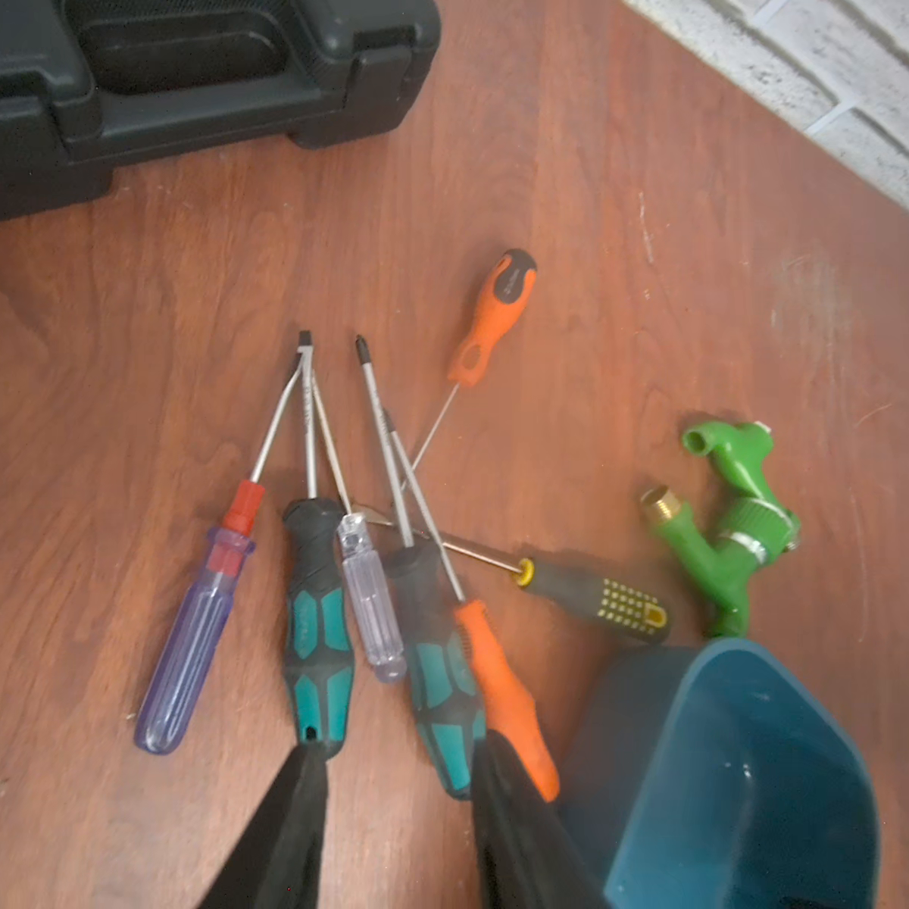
Suppose the green plastic tap fitting gets nudged to the left in the picture; would it end up more centred?

yes

Which side of the green plastic tap fitting, left or right in the camera view, faces away from the black-and-yellow screwdriver near (589, 595)?

right

